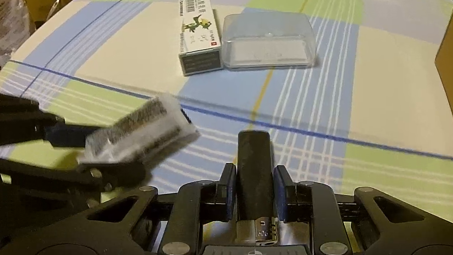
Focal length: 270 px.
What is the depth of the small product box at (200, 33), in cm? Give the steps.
Real size ≈ 3.6 cm
Endpoints: (180, 37), (217, 30)
Apparent size = √((217 − 180)² + (37 − 30)²) = 38 px
Distance from the camera = focal length × real size ÷ apparent size = 270 × 3.6 ÷ 38 = 25.6 cm
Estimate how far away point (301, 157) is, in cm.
18.6
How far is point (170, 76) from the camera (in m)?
0.247
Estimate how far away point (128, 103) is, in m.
0.226
